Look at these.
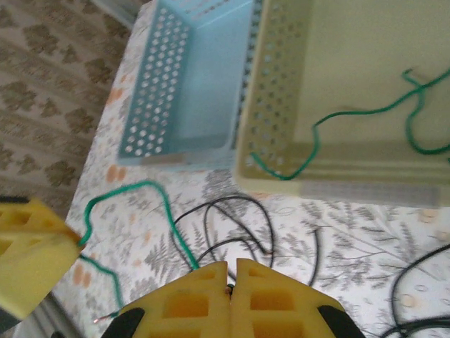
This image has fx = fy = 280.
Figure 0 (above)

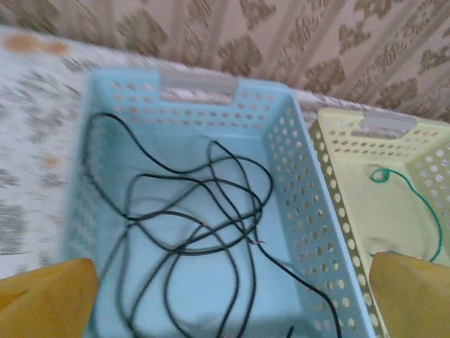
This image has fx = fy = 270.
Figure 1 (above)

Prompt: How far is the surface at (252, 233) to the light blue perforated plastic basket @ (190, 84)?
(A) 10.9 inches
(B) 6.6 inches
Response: B

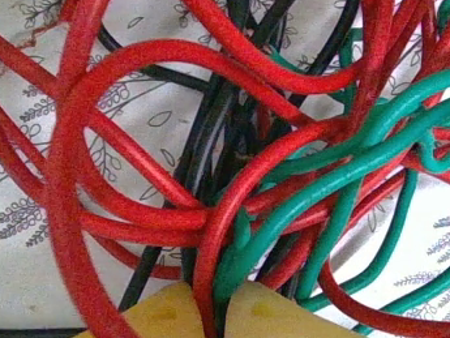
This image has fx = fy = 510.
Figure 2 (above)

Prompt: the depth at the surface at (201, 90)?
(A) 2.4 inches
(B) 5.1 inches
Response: B

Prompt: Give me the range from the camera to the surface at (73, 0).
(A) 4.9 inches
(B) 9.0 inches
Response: A

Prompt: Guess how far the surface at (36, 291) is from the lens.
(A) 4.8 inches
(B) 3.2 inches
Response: A

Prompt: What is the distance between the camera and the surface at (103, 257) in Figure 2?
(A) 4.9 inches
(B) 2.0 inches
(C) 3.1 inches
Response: A

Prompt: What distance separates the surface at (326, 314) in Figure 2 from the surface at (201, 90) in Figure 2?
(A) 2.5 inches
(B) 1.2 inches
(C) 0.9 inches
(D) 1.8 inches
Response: A

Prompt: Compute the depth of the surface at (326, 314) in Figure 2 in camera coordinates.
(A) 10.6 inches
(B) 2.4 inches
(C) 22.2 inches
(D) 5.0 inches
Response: D

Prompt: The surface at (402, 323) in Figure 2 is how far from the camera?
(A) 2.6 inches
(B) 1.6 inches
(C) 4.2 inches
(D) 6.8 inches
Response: C

